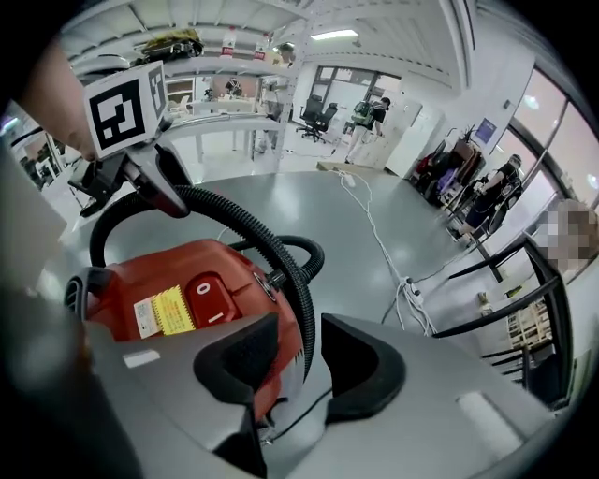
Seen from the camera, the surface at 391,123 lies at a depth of 2120 millimeters.
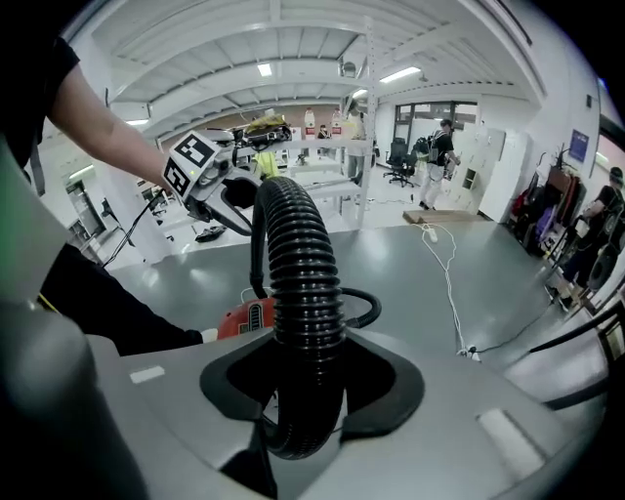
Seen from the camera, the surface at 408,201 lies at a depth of 2546 millimeters.
